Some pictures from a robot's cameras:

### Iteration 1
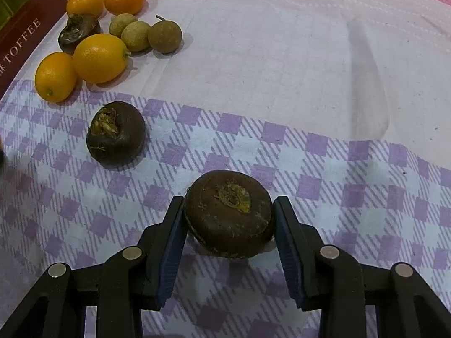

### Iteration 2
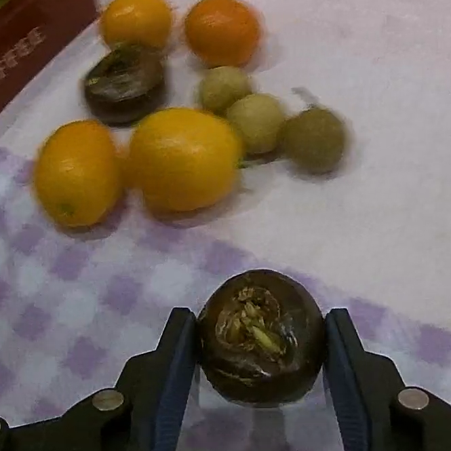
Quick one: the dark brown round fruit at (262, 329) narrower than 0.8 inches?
no
